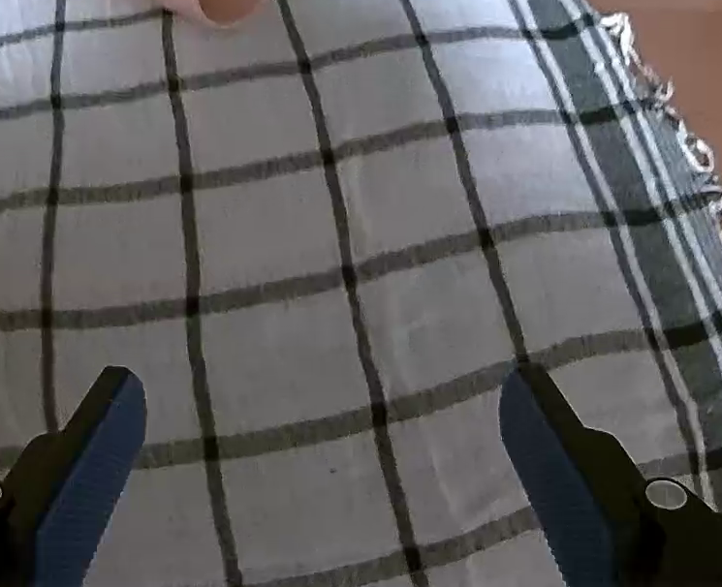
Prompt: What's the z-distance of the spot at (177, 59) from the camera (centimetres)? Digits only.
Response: 25.0

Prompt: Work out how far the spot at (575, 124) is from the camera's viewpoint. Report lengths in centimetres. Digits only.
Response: 25.6

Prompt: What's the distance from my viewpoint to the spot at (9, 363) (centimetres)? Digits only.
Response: 19.5

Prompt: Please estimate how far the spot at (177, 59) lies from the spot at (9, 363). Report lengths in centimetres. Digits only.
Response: 15.4

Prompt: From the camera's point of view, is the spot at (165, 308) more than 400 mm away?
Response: No

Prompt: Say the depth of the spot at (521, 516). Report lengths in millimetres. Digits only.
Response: 194

